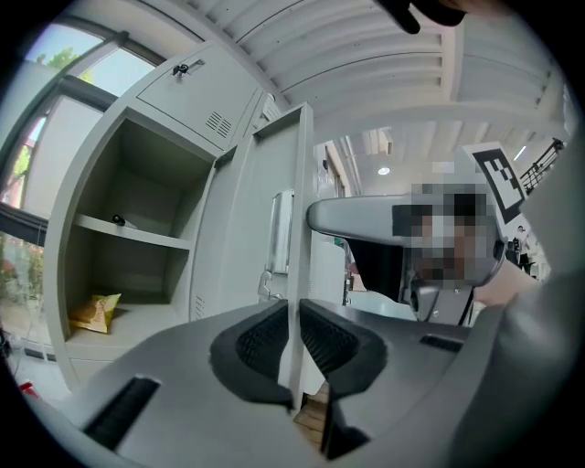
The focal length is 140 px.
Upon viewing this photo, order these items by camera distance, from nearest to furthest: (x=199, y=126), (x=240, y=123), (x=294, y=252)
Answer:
1. (x=294, y=252)
2. (x=199, y=126)
3. (x=240, y=123)

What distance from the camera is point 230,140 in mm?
319

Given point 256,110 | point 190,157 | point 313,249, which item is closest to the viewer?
point 190,157

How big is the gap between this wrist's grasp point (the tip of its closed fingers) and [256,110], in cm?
59.8

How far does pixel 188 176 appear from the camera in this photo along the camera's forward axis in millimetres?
376

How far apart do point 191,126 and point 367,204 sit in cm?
38.5

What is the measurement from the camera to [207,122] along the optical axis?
256 millimetres

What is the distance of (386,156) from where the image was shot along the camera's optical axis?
469.8 cm

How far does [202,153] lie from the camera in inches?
10.45

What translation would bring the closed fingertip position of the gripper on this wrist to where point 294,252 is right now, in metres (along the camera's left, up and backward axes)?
(0.007, 0.036, -0.006)

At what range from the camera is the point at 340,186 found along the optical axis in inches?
226.90

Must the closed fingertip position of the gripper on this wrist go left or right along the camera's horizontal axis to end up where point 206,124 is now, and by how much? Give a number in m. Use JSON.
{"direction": "left", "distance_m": 0.222}

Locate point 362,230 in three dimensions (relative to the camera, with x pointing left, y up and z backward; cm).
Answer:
(-4.6, 0.1, -8.5)

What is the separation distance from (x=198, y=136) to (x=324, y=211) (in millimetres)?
348

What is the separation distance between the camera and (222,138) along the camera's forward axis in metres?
0.30

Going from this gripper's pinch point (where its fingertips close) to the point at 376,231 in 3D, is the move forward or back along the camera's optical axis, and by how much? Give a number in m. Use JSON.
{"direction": "back", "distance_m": 0.030}

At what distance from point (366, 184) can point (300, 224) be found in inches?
296.43

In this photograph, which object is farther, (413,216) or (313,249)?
(313,249)

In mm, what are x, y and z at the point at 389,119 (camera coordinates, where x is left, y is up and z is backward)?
(-1043, 1225, -1048)

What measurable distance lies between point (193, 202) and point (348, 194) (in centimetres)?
680.9

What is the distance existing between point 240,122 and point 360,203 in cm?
46.3

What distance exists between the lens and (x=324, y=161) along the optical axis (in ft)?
8.38

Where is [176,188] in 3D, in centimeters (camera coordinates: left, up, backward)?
(50.4, 19.0, -47.8)

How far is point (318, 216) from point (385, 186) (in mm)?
7485

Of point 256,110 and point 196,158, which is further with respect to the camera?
point 256,110

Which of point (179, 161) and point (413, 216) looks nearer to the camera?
point (413, 216)

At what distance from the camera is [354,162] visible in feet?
15.90
